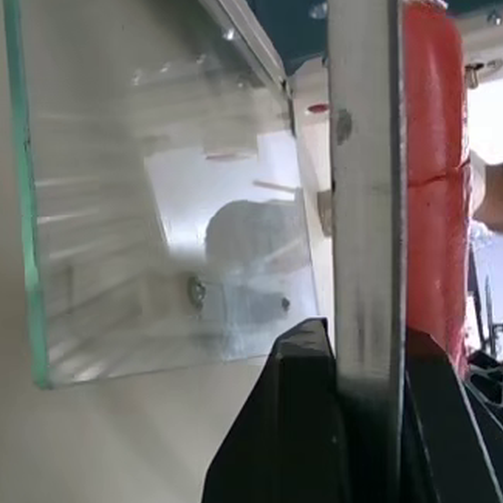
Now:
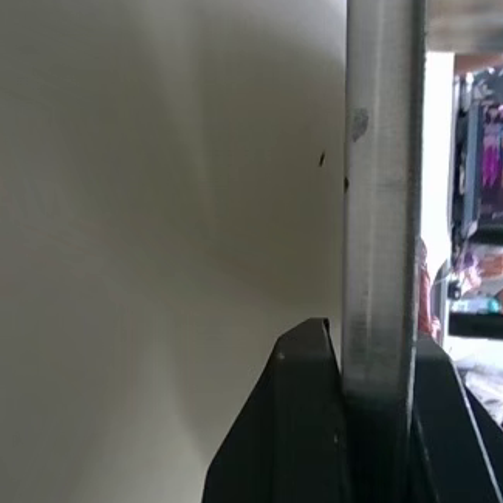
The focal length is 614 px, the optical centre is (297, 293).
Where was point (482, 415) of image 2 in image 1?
on the gripper
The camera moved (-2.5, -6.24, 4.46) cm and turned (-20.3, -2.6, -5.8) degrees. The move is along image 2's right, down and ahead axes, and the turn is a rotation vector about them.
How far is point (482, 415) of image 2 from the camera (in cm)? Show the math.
Match in image 1: it moves with the camera, so can't triangulate
Depth by eye ≈ 7.3 cm
